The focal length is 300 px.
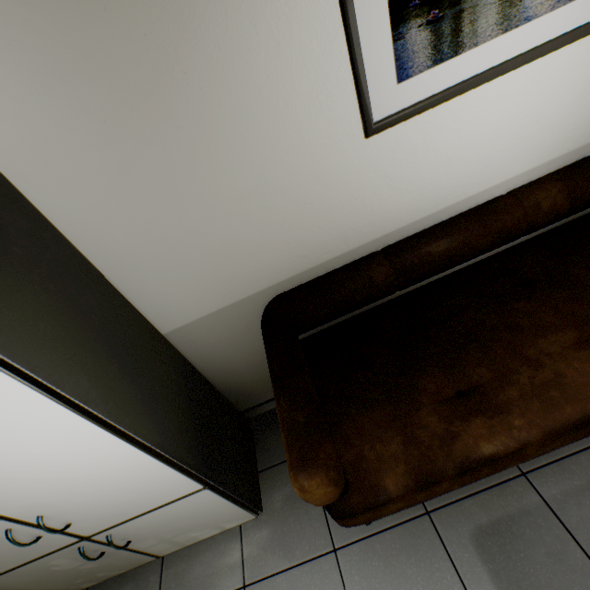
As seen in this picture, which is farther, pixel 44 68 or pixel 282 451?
pixel 282 451

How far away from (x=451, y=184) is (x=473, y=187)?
0.14m

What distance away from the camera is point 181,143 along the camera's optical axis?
3.59 ft

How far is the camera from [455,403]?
4.17 feet

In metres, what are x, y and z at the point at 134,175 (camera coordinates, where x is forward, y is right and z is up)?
(1.12, -0.61, 0.45)

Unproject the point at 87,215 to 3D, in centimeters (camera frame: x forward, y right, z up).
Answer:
(116, -82, 31)

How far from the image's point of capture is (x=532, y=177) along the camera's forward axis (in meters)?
1.53

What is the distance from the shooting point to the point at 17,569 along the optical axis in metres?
1.33

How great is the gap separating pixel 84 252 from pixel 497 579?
2206 mm

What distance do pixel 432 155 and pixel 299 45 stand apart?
0.73 metres

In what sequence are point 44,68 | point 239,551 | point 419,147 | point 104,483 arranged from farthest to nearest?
point 239,551 > point 419,147 > point 104,483 > point 44,68

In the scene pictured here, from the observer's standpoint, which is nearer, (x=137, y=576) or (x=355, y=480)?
(x=355, y=480)

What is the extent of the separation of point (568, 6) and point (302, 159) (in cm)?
113

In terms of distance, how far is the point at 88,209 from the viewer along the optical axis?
3.78 ft

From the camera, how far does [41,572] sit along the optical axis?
1.41m

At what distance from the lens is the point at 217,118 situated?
1072 millimetres

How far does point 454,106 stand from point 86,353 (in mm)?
1689

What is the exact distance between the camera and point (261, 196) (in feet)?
4.17

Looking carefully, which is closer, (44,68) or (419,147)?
(44,68)

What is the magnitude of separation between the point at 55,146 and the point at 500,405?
1.92m

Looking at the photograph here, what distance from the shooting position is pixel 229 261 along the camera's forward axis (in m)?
1.42

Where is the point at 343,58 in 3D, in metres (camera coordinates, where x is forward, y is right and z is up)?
(1.05, 0.17, 0.84)

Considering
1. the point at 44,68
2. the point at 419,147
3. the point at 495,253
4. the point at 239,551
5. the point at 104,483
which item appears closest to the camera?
the point at 44,68
